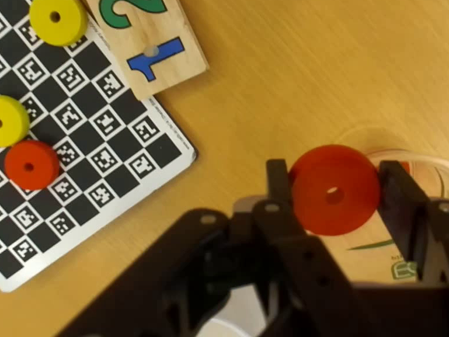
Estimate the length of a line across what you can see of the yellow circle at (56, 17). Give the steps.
Real span ≈ 3.7 cm
Opposite edges: (34, 29), (82, 5)
Span in the image = √((82 - 34)² + (29 - 5)²) = 54 px
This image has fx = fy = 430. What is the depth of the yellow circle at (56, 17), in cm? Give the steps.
Depth = focal length × real span / span in the image = 430 × 3.7 / 54 = 29.5 cm
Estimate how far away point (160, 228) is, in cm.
33.5
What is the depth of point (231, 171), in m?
0.316
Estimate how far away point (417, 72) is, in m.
0.282
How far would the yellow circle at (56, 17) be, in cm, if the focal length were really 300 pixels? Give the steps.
Depth = focal length × real span / span in the image = 300 × 3.7 / 54 = 20.6 cm
